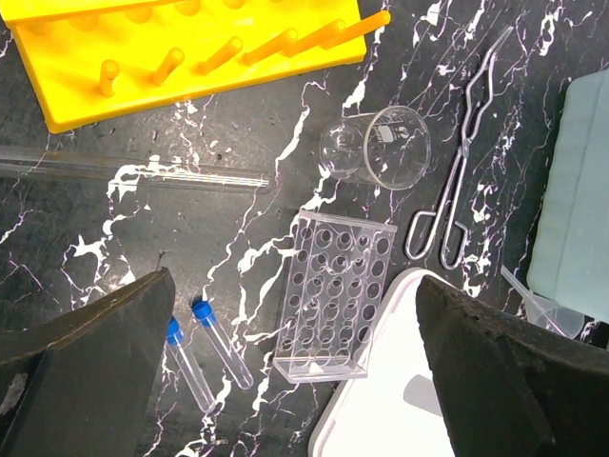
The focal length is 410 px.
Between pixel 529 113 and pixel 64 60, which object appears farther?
pixel 529 113

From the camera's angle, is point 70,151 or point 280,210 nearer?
point 70,151

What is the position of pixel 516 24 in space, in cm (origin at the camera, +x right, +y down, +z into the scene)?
(21.3, -20.5, 41.5)

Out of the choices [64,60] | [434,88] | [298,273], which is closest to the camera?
[64,60]

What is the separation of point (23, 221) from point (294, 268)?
193mm

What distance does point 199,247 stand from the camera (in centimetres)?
30.2

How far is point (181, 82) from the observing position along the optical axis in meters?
0.265

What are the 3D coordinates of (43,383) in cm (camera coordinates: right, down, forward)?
(-4.8, 2.8, 7.3)

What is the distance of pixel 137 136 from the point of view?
27.2 cm

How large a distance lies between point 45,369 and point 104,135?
224 mm

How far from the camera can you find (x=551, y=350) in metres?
0.079

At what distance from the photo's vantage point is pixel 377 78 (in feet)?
1.149

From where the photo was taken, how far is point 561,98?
18.24 inches

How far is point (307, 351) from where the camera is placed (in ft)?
1.155

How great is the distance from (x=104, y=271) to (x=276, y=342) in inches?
5.79

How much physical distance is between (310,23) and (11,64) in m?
0.195

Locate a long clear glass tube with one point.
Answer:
(126, 168)

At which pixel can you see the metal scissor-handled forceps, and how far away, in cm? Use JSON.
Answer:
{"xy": [463, 162], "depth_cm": 40.9}

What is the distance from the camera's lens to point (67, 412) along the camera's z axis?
0.265ft

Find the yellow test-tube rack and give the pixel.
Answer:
(187, 57)

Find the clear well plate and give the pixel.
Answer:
(335,294)

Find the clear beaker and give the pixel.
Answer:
[376,148]
